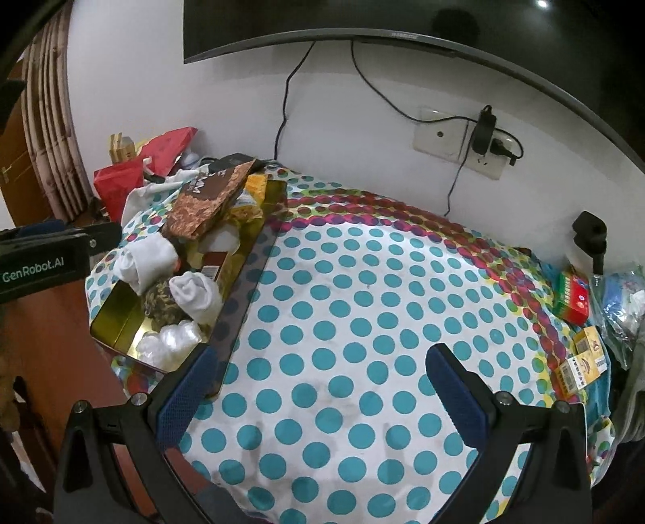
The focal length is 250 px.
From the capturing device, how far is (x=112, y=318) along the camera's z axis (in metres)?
0.212

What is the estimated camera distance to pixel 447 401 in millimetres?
80

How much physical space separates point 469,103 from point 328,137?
29.0 centimetres

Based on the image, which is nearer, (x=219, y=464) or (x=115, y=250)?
(x=219, y=464)

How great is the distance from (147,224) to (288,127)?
36.3cm

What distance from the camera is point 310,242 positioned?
0.369 metres

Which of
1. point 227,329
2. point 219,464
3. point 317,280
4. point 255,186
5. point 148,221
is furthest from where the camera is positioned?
point 148,221

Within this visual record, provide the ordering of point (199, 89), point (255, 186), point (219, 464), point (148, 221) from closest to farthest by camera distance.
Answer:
point (219, 464) < point (255, 186) < point (148, 221) < point (199, 89)

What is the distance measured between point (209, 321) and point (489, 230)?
1.655ft

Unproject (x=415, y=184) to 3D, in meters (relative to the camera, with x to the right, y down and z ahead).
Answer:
(0.183, -0.175, 0.440)

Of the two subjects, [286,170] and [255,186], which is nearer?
[255,186]

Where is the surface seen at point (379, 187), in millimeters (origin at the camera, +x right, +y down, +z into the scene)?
(119, -178, 482)

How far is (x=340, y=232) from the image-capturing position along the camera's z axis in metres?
0.390

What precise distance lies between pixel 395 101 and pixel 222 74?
0.434 m

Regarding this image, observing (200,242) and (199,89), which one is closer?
(200,242)

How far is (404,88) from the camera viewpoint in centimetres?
32.5

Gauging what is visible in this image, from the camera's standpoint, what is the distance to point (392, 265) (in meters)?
0.344

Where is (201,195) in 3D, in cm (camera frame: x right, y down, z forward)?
(-14.1, -9.1, 25.5)

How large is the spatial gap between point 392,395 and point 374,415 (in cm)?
2.8

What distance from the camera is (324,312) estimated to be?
0.931 feet

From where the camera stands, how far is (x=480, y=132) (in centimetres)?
27.7

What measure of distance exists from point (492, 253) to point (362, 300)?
0.287m

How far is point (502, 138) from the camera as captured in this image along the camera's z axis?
0.957 feet
